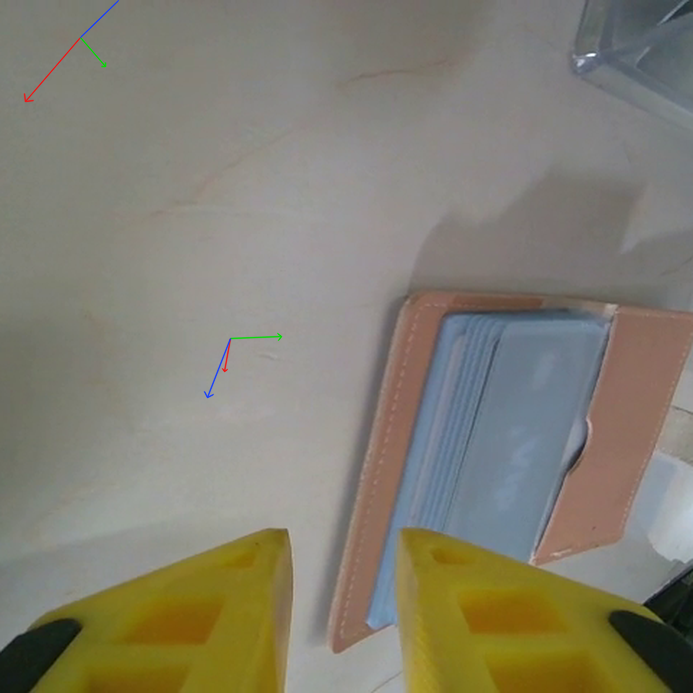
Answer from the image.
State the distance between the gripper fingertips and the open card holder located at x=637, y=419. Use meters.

I estimate 0.175 meters.

